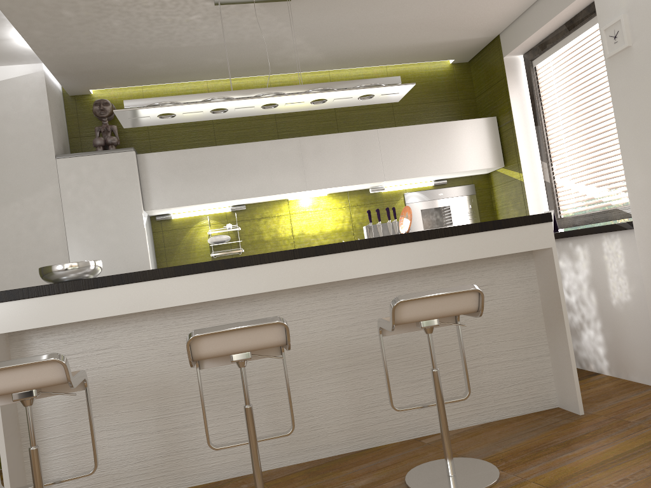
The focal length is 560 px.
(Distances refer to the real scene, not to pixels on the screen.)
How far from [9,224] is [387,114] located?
3088 mm

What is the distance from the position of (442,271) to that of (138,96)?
9.51 ft

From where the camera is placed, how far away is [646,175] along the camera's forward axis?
10.2ft

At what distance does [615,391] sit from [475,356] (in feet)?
3.22

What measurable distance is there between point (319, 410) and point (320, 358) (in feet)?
0.93

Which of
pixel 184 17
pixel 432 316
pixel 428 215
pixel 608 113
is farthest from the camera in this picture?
pixel 428 215

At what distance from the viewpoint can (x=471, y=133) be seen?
472 cm

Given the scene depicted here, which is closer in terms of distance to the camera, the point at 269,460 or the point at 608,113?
the point at 269,460

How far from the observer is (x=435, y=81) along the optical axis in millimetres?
5050

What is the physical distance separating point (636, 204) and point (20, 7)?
3601 mm

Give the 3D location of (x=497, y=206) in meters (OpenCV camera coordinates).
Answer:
(1.52, -0.33, 5.00)

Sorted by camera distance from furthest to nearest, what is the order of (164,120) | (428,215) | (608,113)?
(428,215) → (608,113) → (164,120)

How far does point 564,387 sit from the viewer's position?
3.23 m

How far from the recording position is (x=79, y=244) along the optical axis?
397 cm

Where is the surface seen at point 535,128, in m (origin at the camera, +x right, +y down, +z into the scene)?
(1.69, -0.93, 4.54)

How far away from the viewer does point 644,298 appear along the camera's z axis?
3410mm

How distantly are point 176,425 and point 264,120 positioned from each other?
2708 mm

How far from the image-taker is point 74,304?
2.68m

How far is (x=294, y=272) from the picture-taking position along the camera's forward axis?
2.88 metres

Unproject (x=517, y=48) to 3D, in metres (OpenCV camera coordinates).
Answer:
(1.50, -1.53, 4.40)

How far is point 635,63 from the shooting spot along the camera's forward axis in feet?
10.1

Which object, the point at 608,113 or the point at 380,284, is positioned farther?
the point at 608,113
